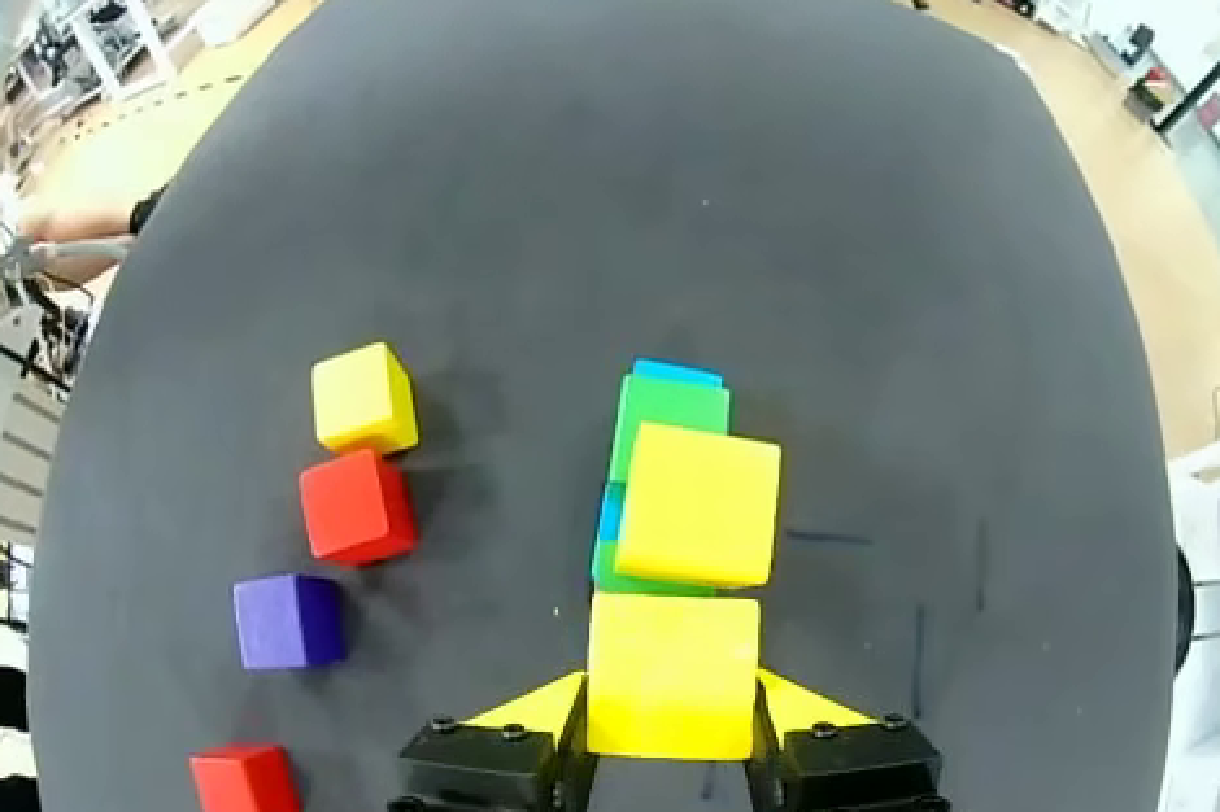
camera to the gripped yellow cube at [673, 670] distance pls 3.8 inches
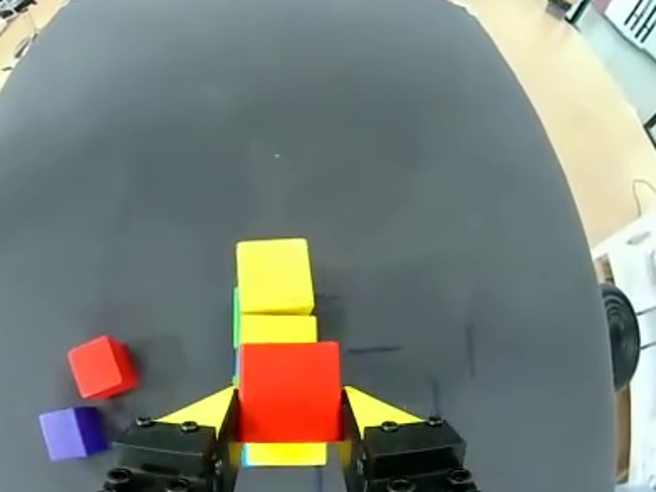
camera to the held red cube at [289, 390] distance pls 4.0 inches
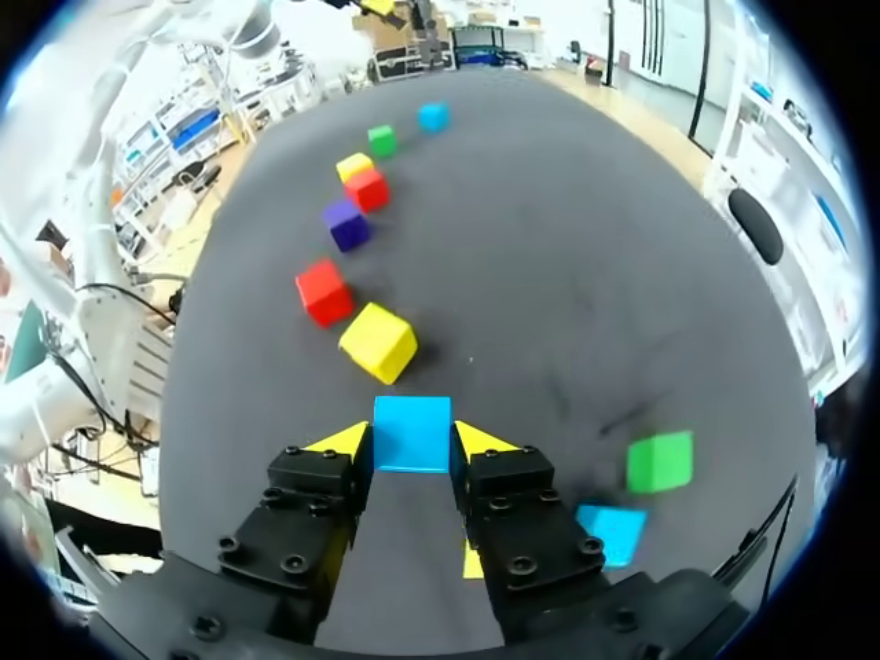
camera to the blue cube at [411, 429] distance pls 4.1 inches
